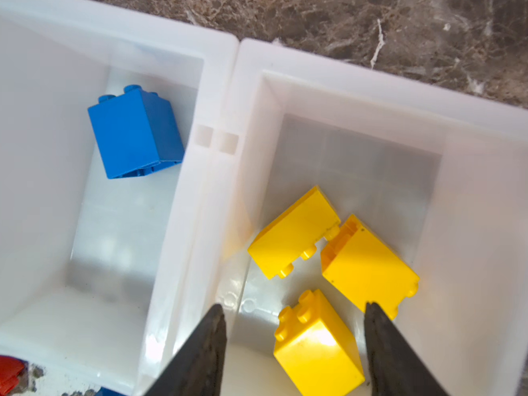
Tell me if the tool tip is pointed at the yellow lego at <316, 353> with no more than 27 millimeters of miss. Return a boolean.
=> False
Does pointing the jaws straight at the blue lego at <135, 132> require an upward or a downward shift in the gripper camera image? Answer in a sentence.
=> The answer is up.
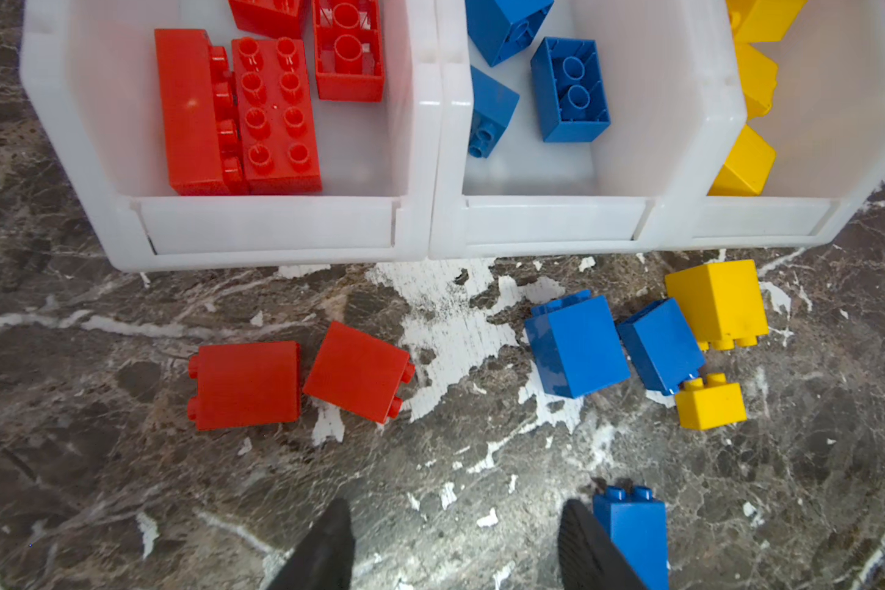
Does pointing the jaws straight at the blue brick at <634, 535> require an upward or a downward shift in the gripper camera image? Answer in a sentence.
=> The answer is down.
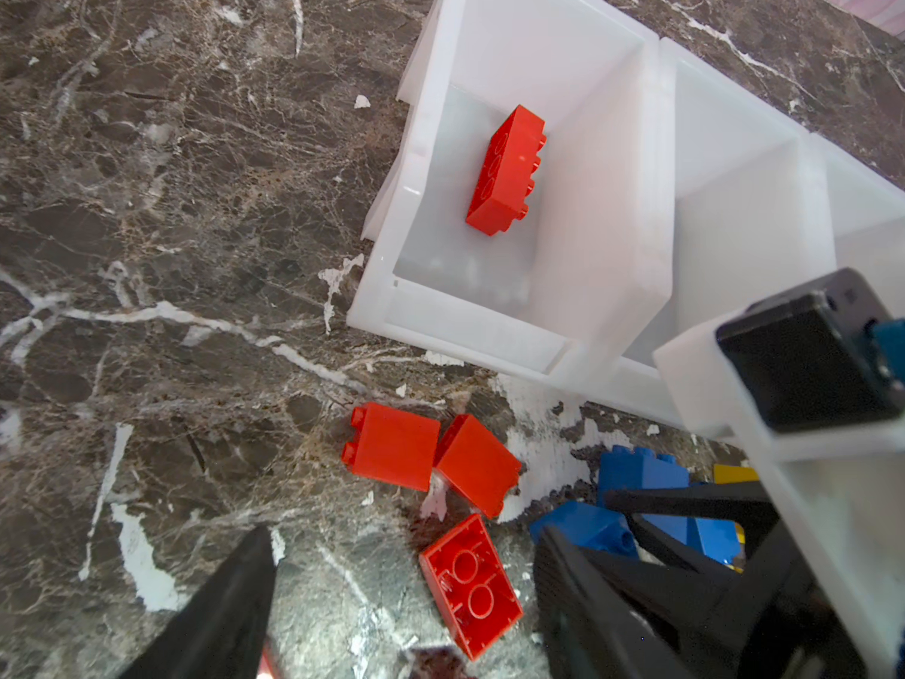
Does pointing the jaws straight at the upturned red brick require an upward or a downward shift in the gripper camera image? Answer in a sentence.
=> The answer is down.
